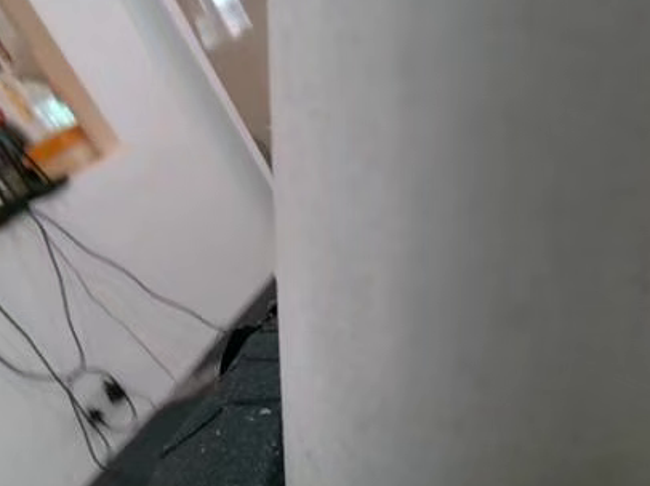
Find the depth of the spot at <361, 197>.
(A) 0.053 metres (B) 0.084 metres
A
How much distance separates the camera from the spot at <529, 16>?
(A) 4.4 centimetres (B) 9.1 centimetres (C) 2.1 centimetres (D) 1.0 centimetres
A
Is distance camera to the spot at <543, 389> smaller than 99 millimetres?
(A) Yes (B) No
A
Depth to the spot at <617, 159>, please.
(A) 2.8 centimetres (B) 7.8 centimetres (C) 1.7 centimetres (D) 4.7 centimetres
D
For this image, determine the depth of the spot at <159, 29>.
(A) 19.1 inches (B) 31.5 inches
A
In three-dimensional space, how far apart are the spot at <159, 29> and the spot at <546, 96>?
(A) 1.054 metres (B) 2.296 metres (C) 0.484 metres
C
